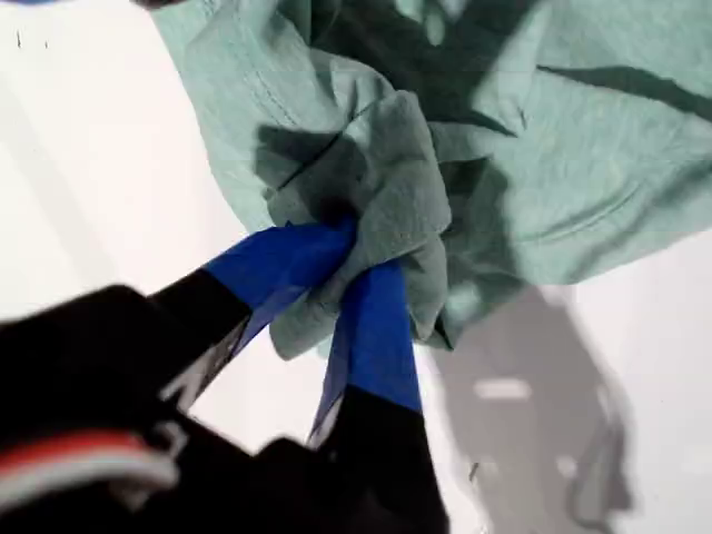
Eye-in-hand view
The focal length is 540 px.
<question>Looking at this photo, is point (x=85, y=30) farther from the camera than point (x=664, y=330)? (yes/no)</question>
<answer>yes</answer>
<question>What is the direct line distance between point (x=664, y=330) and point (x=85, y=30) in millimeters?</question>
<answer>It comes to 275 millimeters.</answer>
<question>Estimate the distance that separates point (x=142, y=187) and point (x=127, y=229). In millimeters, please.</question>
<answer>Somewhere around 30 millimeters.</answer>
